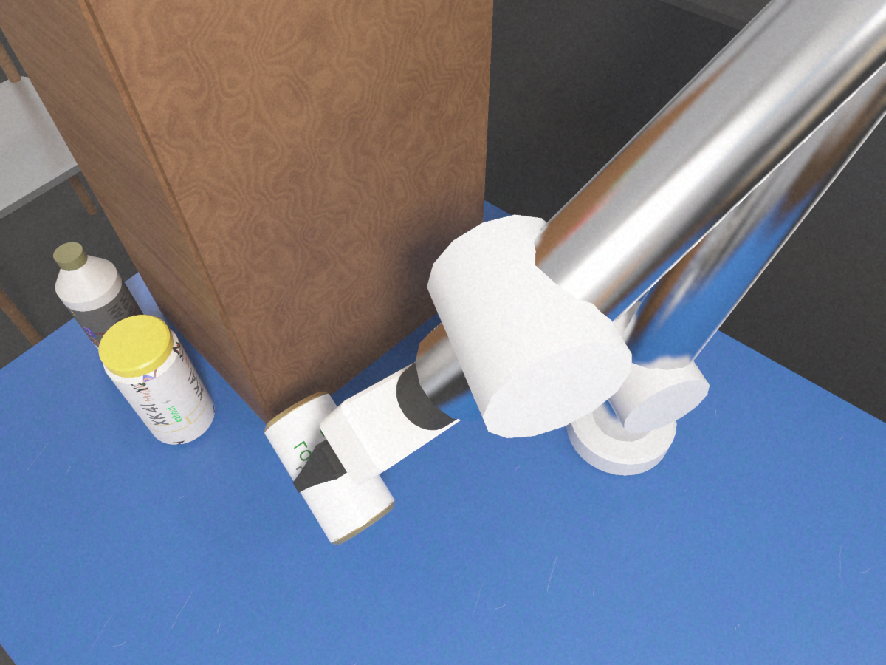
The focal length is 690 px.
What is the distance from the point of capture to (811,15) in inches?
13.47

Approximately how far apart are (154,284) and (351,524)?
0.384 m

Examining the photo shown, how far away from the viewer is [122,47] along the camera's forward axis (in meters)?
0.397

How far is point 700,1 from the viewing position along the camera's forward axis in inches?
109.26

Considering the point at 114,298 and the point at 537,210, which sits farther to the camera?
the point at 537,210

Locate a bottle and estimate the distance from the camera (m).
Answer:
(92, 291), 0.756 m

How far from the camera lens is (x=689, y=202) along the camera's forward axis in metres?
0.353

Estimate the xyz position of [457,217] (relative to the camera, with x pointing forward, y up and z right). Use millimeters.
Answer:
(770, 128, 16)

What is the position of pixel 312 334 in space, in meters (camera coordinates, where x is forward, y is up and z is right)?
(0.703, -0.002, -0.132)

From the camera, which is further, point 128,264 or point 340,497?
point 128,264

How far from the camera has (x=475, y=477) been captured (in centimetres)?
74.0

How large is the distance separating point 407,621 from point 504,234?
1.419ft

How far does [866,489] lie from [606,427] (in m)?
0.283

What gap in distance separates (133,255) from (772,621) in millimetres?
756

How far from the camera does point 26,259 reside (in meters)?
2.008

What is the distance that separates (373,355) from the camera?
818 mm

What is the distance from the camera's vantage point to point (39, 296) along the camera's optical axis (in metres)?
1.926
